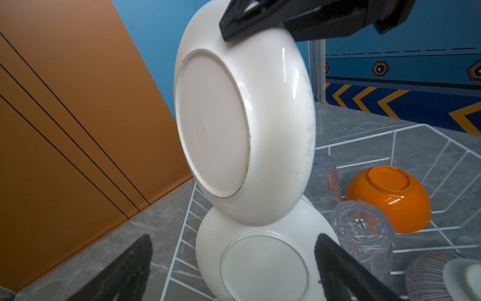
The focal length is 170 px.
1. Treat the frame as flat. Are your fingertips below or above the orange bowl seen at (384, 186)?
below
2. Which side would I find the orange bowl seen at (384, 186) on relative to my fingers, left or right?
right
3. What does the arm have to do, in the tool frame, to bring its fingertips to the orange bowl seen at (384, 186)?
9.8 inches right, 3.5 inches down, 6.1 inches forward
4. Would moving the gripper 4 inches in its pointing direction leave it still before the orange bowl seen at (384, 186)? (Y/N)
Y
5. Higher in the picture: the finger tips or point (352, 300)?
the finger tips
